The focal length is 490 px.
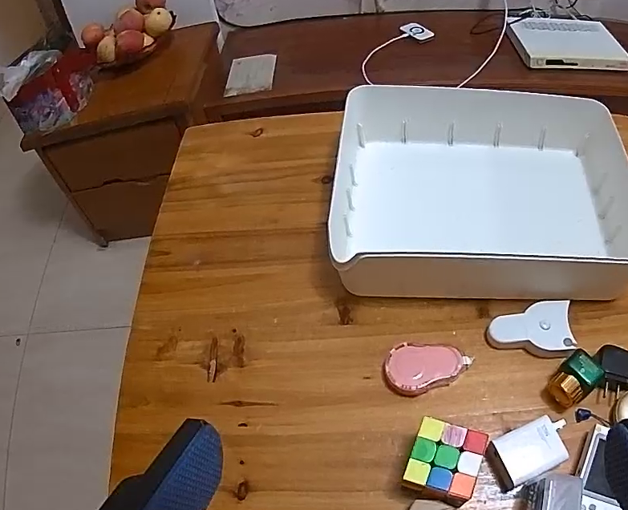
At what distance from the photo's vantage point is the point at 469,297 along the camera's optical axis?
1.526ft

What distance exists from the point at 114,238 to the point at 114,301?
8.37 inches

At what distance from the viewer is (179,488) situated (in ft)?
0.307

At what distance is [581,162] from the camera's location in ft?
1.797

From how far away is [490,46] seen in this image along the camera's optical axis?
121.0 centimetres

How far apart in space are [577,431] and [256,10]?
1.411 meters

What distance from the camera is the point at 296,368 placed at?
0.451 meters

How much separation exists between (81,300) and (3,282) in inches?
15.77

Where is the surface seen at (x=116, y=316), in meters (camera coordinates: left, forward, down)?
(0.557, 1.296, 0.160)

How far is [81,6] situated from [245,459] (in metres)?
1.345

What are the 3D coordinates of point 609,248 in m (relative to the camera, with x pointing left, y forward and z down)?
(-0.319, 0.470, -0.010)

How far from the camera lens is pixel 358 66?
120.6cm

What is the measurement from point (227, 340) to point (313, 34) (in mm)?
1123

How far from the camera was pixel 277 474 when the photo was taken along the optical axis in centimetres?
39.5

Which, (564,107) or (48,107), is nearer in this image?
(564,107)

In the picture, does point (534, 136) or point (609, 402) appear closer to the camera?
point (609, 402)

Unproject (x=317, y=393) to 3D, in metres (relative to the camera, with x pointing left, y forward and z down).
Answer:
(-0.001, 0.433, 0.124)

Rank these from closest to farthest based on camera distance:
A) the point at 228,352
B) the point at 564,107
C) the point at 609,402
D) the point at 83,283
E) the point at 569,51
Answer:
1. the point at 609,402
2. the point at 228,352
3. the point at 564,107
4. the point at 569,51
5. the point at 83,283

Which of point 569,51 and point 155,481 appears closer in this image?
point 155,481

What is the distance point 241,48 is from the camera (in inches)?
52.98

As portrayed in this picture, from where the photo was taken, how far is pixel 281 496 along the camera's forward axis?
383 mm

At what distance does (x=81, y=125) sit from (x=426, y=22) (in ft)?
3.224

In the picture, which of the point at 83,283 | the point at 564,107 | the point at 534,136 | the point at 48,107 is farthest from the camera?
the point at 83,283
